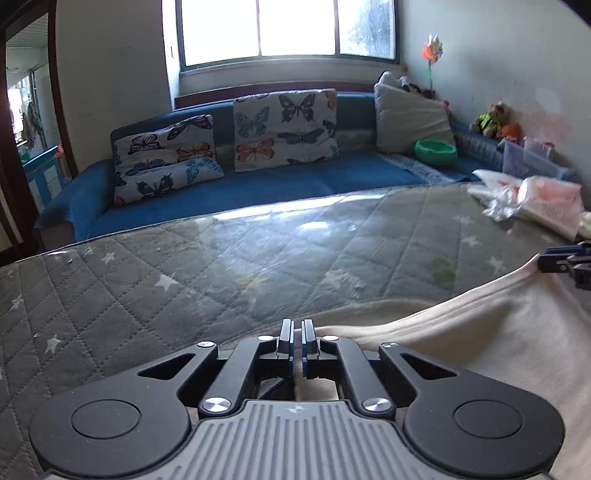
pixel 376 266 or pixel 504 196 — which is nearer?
pixel 376 266

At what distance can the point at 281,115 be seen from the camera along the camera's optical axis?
139.2 cm

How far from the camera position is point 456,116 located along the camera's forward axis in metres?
1.717

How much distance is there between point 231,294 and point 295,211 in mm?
150

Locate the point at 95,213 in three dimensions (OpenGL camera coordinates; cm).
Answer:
(-95.2, 21.5, -102.5)

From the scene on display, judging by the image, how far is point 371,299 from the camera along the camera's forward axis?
0.216m

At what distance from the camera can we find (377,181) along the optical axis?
1225mm

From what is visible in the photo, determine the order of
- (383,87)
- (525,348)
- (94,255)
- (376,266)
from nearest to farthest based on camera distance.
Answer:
(525,348), (376,266), (94,255), (383,87)

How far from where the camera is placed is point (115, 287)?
9.32 inches

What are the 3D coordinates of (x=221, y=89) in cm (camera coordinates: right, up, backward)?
(-51.8, 116.2, -157.3)

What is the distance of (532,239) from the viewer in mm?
273

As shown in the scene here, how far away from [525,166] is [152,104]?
2201 millimetres

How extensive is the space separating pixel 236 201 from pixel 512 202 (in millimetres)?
980

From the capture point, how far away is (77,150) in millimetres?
1290

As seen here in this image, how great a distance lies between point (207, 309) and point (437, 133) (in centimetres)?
186.3

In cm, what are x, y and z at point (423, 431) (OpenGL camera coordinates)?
(2.8, -3.8, -4.7)

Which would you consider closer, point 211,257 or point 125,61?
point 211,257

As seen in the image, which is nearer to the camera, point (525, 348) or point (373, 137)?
point (525, 348)

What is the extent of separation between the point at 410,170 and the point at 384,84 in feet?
2.607

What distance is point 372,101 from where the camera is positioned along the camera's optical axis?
154.1 centimetres

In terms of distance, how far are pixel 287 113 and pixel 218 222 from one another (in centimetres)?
132.2

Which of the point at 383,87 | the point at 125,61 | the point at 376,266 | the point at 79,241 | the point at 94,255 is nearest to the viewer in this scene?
the point at 376,266

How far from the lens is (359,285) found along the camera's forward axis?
0.230 m
